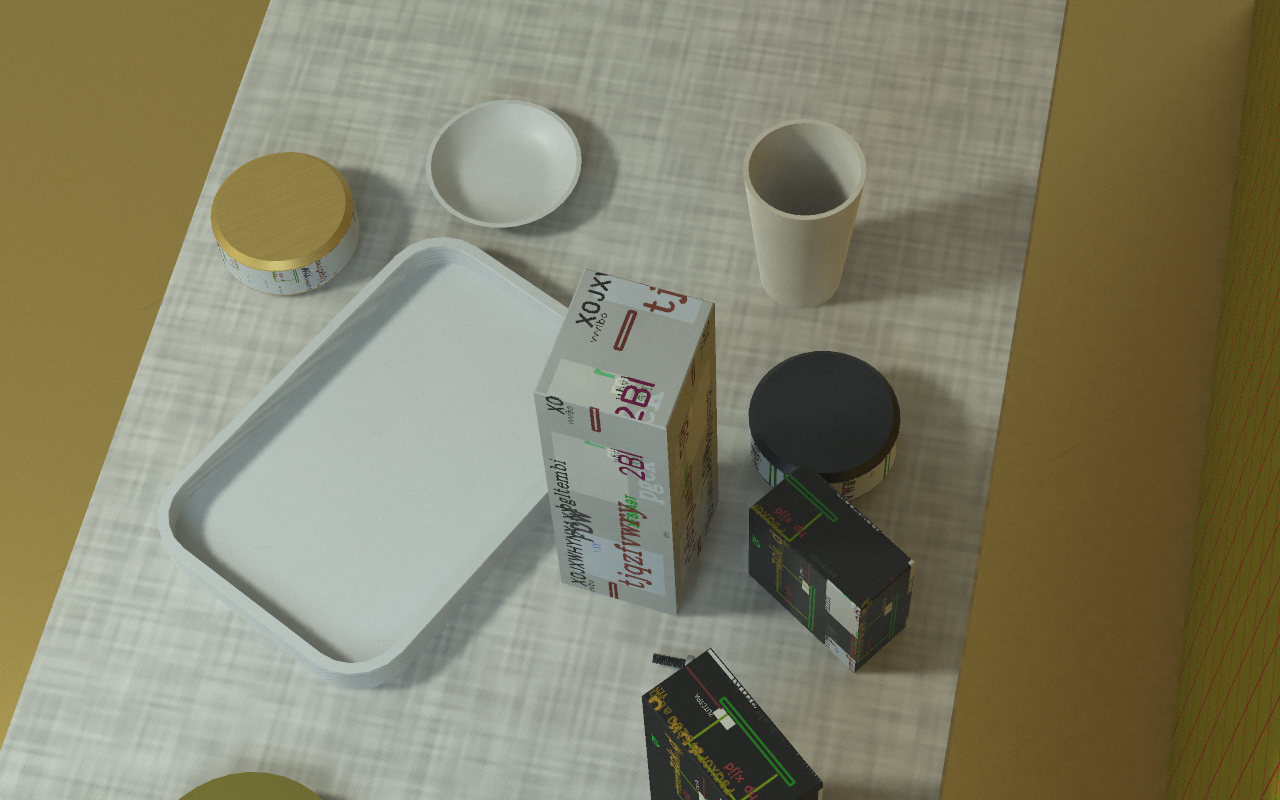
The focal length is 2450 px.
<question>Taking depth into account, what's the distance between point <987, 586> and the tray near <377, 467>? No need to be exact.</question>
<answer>about 0.9 meters</answer>
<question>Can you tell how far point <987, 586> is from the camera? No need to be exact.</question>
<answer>about 2.1 meters</answer>
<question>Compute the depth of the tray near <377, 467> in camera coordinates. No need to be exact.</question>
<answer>about 1.4 meters</answer>
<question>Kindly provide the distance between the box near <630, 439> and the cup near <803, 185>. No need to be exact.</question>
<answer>about 0.3 meters</answer>
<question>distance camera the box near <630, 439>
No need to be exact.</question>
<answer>about 1.2 meters</answer>
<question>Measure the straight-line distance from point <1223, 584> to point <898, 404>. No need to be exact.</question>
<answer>about 0.6 meters</answer>
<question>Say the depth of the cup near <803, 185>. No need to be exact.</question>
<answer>about 1.4 meters</answer>
